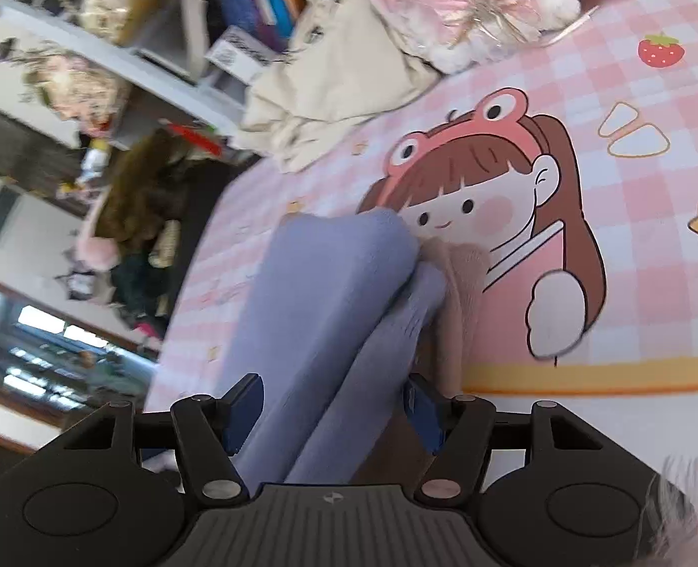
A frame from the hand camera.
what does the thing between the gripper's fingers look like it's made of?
soft fabric

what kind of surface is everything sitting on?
it's a flat surface with a pink and white checked cover that has cartoon prints on it.

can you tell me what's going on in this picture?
a black two-fingered gripper is at a folded bluish-grey and brownish cloth item on a pink checked surface with a cartoon girl printed on it, with more soft items and shelves behind.

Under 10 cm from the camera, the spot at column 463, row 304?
no

